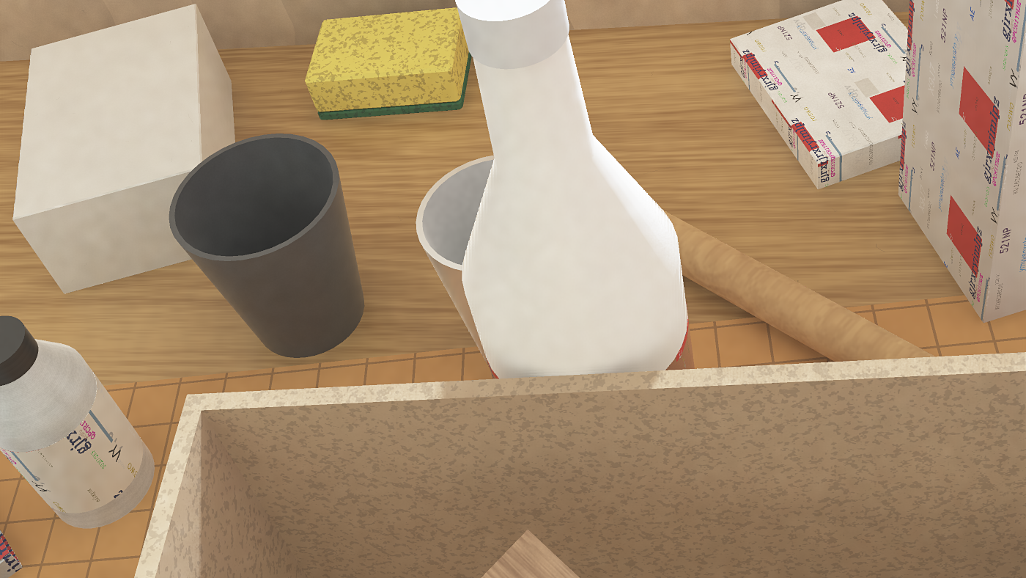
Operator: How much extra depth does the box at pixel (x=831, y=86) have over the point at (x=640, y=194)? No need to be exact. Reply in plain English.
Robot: The distance from the camera to the box at pixel (x=831, y=86) exceeds that to the point at (x=640, y=194) by 11 in.
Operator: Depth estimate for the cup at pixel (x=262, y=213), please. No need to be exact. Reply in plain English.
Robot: The distance between the lens and the cup at pixel (x=262, y=213) is 27 in.
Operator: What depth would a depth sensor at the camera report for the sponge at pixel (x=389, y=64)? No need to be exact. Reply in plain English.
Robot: From where the picture was taken, the sponge at pixel (x=389, y=64) is about 31 in away.
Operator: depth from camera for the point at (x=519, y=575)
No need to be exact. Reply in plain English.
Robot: From the viewpoint of this photo, the point at (x=519, y=575) is 17 in away.
